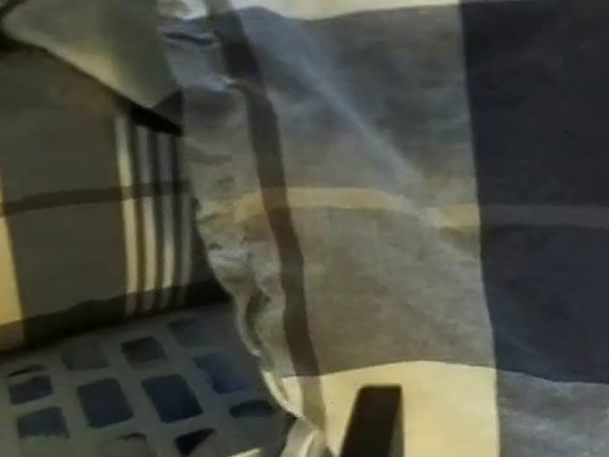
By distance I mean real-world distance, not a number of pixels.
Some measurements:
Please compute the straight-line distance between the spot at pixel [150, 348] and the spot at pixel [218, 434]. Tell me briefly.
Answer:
roughly 9.4 centimeters
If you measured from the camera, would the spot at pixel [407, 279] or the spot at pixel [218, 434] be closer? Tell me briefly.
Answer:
The spot at pixel [407, 279], it seems.
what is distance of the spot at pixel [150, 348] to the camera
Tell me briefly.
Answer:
About 54.2 centimeters.
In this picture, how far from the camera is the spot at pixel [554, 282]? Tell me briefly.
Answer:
32.4 centimeters.
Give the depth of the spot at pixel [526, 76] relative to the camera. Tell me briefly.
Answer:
Roughly 28.6 centimeters from the viewpoint.
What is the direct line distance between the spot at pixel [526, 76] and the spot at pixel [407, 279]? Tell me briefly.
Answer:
I get 9.0 centimeters.
